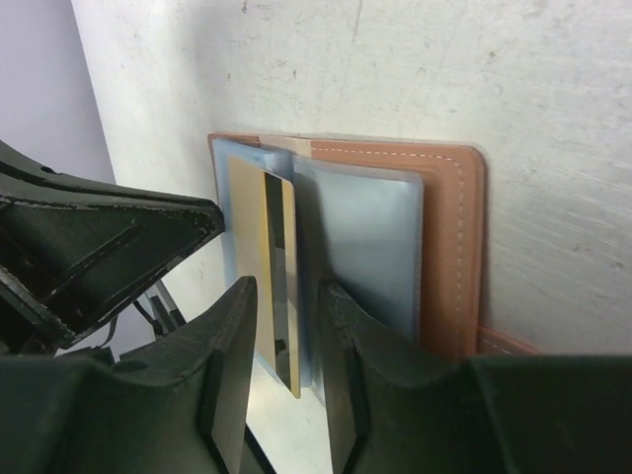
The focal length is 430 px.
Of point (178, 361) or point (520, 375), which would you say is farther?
point (178, 361)

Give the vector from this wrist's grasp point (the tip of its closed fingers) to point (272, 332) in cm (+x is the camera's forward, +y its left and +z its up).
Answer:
(3.3, 0.8, -2.3)

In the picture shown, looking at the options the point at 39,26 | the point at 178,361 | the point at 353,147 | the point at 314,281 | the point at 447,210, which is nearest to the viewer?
the point at 178,361

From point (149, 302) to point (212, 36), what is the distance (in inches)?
17.25

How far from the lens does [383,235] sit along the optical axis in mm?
118

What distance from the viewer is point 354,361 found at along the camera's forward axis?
3.18 inches

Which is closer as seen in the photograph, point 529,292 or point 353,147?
point 529,292

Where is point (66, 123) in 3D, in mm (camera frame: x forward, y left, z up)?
(580, 350, 159)

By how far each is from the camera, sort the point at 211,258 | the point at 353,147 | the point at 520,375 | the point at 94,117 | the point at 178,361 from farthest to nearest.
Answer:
the point at 94,117, the point at 211,258, the point at 353,147, the point at 178,361, the point at 520,375

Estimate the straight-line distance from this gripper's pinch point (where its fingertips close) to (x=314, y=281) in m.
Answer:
0.01

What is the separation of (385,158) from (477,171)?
0.091ft

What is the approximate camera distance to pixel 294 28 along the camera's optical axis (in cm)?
13.1

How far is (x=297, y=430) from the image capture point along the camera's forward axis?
0.23 meters

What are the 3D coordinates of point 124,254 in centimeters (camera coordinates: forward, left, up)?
(18.2, 8.3, -0.8)

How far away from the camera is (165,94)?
27.0cm

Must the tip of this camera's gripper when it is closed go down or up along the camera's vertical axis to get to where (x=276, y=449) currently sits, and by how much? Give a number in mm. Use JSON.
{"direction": "down", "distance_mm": 123}

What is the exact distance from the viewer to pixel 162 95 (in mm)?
276

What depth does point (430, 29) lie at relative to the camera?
9.0cm

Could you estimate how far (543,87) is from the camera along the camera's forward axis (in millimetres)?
75

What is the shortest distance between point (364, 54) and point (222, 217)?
0.359 feet

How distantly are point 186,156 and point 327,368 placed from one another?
19.0 cm

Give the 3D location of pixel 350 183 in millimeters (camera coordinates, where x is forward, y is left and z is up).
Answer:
(125, -10, 16)

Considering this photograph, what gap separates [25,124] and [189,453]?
64.6 centimetres

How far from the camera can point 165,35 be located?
9.32 inches

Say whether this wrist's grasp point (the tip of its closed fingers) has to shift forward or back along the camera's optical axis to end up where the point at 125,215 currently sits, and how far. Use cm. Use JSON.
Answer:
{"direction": "forward", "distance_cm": 2.8}

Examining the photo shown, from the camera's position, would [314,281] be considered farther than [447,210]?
Yes

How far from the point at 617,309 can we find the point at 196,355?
0.07 m
